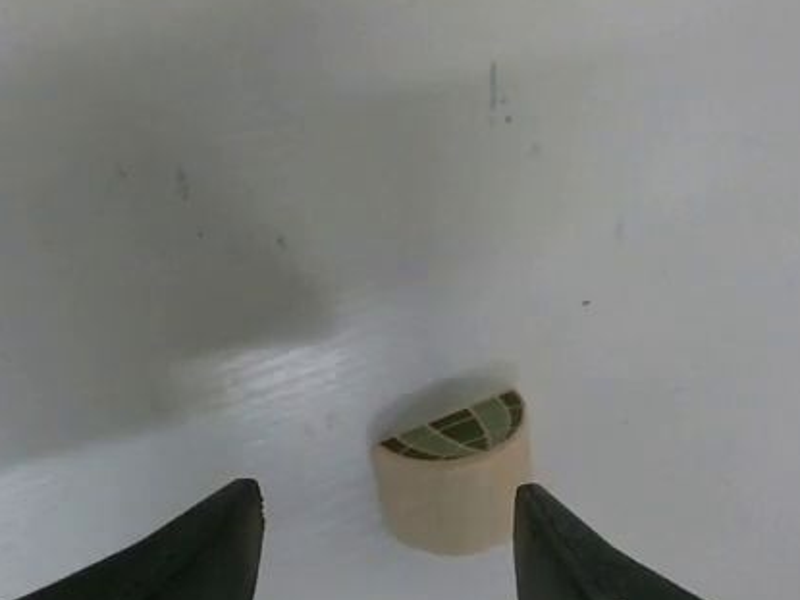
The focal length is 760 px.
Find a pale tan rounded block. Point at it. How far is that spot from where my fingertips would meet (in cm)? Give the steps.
Where the fingertips would meet: at (384, 500), depth: about 14.9 cm
Pale tan rounded block: at (446, 506), depth: about 18.7 cm
Forward = object depth - fingertip depth = 18.7 - 14.9 = 3.8 cm
Right of the fingertips: about 1.4 cm
Down from the fingertips: about 0.6 cm
Straight-line distance = sqrt(forward^2 + right^2 + down^2) = sqrt(3.8^2 + 1.4^2 + 0.6^2) = 4.1 cm
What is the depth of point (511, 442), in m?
0.187
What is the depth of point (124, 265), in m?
0.142
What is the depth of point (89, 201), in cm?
13.5
